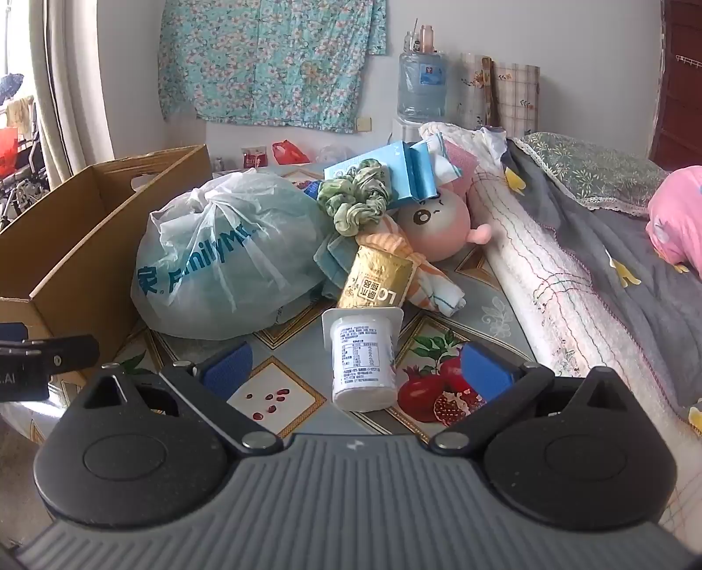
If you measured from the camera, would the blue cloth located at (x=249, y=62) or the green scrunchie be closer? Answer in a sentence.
The green scrunchie is in front.
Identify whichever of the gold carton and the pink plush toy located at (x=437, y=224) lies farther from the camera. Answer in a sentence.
The pink plush toy lies farther out.
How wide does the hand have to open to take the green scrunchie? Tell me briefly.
About 6.8cm, judging by the image.
